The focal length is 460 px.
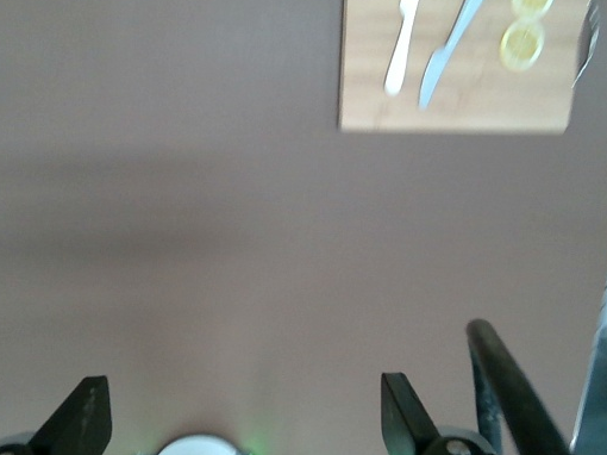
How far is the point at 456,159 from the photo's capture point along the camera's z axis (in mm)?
660

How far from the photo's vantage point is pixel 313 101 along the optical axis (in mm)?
603

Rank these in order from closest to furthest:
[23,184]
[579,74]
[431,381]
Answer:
[23,184], [579,74], [431,381]

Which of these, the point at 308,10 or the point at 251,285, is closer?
the point at 308,10

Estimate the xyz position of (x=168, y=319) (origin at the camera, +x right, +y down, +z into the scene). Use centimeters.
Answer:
(-19.5, 13.3, 65.6)

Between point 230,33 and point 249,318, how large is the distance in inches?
15.45

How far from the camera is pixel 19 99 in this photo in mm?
540

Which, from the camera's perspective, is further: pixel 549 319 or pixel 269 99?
pixel 549 319

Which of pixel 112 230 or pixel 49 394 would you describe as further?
pixel 49 394

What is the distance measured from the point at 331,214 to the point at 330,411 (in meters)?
0.326

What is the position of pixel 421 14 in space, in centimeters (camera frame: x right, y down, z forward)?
(15.0, -27.0, 58.4)

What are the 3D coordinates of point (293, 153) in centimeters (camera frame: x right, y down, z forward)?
(-1.4, -10.0, 61.7)

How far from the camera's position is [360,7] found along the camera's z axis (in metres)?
0.569

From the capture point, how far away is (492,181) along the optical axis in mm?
679

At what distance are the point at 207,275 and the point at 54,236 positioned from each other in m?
0.212

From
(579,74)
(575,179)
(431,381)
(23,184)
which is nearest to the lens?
(23,184)

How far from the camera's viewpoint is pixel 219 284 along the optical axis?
2.144ft

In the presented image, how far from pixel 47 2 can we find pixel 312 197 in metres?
0.406

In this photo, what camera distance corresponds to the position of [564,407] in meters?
0.826

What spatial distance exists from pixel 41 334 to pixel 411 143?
583mm

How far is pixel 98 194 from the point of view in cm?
58.9

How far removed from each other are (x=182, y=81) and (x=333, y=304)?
379 millimetres

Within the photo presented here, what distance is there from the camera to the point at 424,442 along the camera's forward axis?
0.384 feet
